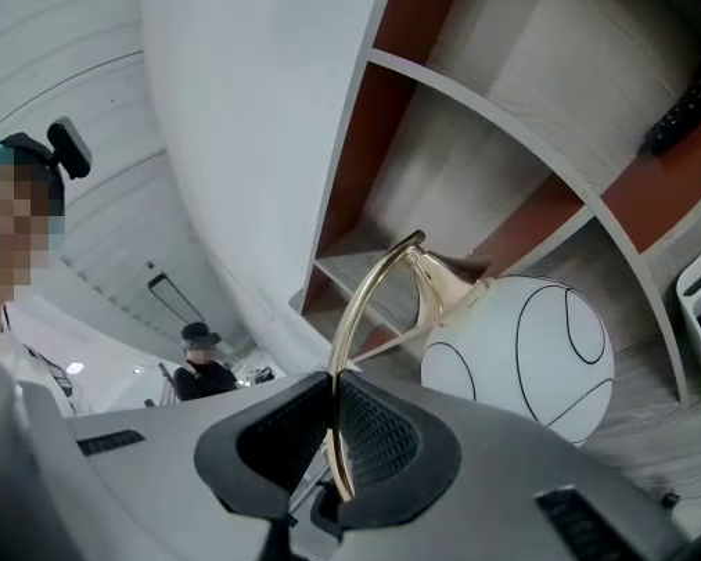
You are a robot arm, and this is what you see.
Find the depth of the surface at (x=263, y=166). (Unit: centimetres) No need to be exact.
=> 50 centimetres
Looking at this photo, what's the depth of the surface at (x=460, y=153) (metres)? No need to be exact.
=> 0.23 metres
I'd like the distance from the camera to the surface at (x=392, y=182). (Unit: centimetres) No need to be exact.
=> 32 centimetres
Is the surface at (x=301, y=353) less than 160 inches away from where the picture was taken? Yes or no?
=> yes
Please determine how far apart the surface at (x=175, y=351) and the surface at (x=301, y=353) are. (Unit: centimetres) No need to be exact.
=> 262 centimetres
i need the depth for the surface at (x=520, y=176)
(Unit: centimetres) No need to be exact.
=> 20 centimetres
